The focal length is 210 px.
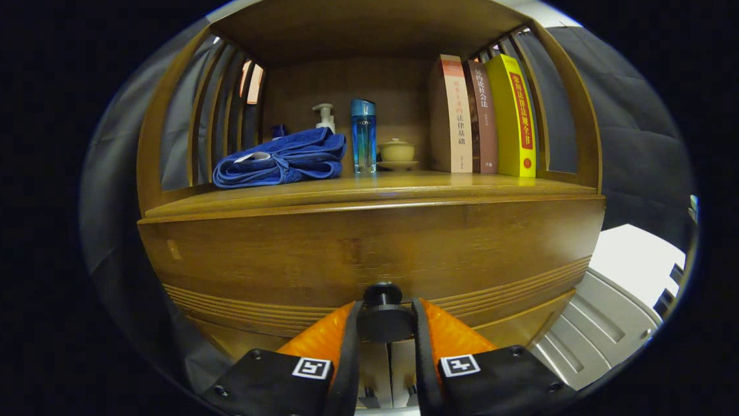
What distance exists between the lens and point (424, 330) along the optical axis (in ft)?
0.30

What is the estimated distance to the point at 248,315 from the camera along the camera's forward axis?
14.8 cm

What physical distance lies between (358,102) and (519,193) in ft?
1.23

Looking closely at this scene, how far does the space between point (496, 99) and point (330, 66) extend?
40.6 centimetres

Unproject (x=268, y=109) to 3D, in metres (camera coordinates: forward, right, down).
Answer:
(0.446, -0.260, -0.290)

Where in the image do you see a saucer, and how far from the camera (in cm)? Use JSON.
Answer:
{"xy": [397, 165], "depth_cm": 41.3}

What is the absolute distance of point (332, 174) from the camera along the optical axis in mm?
266

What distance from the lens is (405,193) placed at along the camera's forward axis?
14.0 cm

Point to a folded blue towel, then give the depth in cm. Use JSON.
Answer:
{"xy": [283, 160], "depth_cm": 23.2}

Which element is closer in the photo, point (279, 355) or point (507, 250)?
point (279, 355)

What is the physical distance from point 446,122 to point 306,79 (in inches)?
14.66

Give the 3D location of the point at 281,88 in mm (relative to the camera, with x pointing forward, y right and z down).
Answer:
(433, -233, -358)

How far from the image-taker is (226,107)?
0.29 metres

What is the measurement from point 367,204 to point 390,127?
1.308 feet

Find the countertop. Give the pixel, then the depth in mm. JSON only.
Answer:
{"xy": [378, 189], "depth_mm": 140}

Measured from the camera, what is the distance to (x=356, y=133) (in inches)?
16.84

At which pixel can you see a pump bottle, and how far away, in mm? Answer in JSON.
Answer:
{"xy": [324, 116], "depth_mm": 432}

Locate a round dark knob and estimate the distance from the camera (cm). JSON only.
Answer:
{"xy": [384, 316], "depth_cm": 11.0}

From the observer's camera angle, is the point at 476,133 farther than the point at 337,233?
Yes

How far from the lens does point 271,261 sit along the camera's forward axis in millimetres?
140

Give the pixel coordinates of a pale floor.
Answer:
(632, 265)

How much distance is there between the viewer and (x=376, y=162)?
44.9 cm

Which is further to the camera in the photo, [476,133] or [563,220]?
[476,133]
